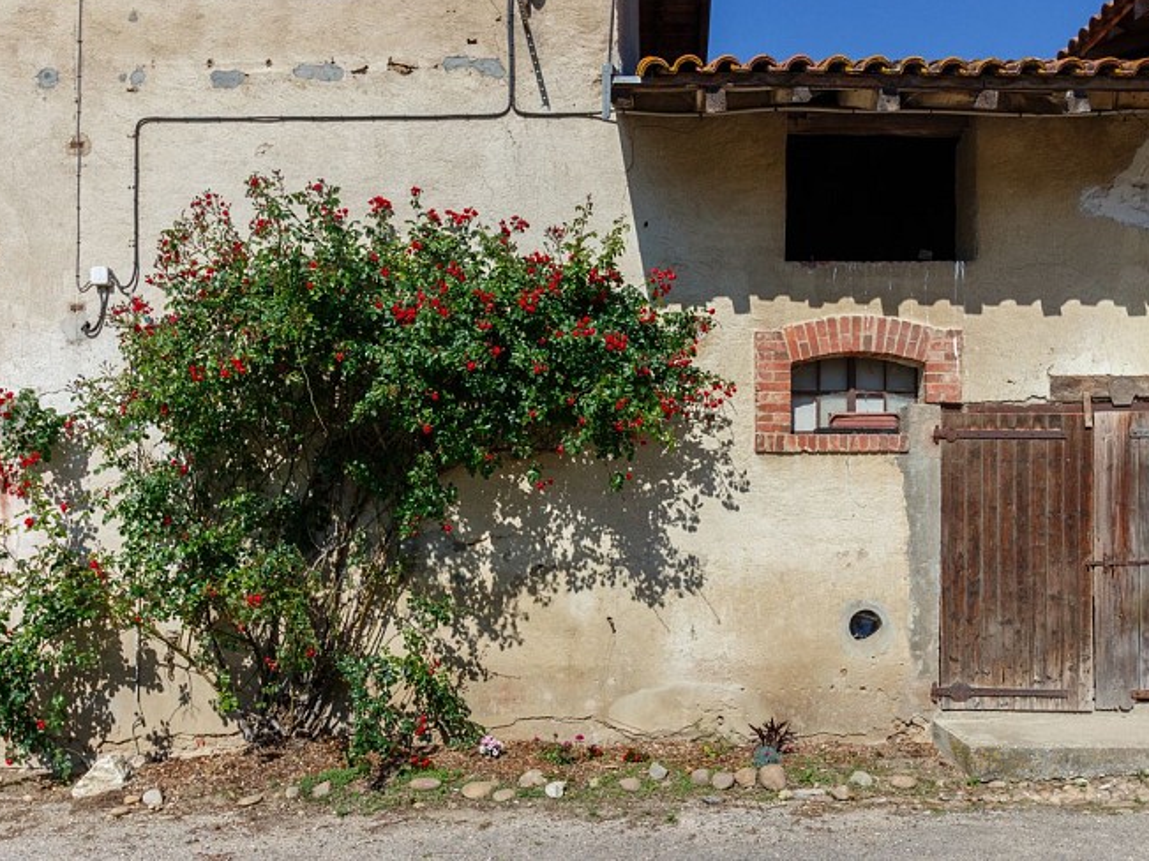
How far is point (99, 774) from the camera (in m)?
6.02
